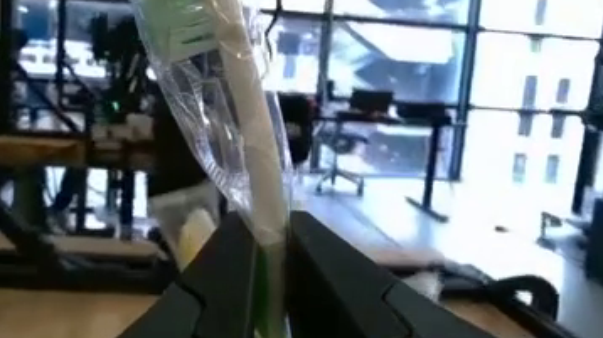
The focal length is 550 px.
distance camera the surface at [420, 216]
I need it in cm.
I'd say 406.6 cm.
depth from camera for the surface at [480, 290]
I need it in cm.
Roughly 67.2 cm.
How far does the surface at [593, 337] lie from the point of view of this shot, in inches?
I'd say 99.3 in.
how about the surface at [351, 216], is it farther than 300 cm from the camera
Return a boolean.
true
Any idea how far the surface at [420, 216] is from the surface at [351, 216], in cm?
Close to 55.1 cm.
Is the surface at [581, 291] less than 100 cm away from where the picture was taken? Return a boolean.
false
